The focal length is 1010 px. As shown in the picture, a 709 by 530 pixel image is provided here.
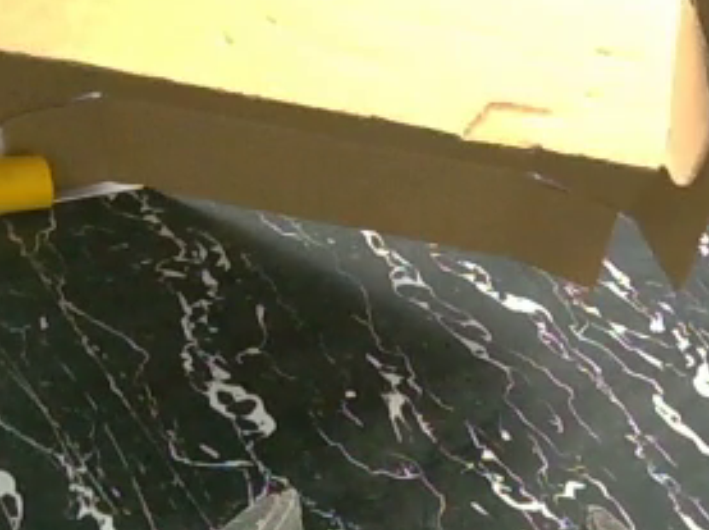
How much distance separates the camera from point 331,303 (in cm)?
60.5

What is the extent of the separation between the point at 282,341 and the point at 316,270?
0.072 m

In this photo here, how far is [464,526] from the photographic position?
1.631 feet

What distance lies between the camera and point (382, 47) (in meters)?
0.241

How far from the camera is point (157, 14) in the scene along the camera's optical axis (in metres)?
0.245

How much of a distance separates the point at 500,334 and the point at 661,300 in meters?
0.149

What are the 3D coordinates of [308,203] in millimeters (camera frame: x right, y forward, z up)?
(-25, 591, 34)

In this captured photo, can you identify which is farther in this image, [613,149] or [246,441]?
[246,441]

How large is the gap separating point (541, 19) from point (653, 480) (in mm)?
387

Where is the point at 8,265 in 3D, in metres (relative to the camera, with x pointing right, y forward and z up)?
(-0.185, 0.561, -0.002)

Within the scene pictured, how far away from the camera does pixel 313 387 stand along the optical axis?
1.793ft

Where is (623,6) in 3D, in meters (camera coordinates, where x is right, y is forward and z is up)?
(0.064, 0.242, 0.061)

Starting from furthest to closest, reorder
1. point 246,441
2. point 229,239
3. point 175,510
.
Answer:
point 229,239
point 246,441
point 175,510

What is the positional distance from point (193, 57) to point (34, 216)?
37.9cm

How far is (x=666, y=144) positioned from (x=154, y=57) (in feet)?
0.403

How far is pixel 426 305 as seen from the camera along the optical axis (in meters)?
0.627

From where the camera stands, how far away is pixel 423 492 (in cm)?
50.7

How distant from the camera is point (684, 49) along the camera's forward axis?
0.830 ft

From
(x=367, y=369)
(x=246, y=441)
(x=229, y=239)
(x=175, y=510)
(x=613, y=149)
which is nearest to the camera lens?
(x=613, y=149)

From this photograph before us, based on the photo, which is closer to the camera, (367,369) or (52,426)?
(52,426)

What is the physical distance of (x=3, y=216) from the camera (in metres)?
0.589

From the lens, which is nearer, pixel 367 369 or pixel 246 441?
pixel 246 441

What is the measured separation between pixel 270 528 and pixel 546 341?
520mm
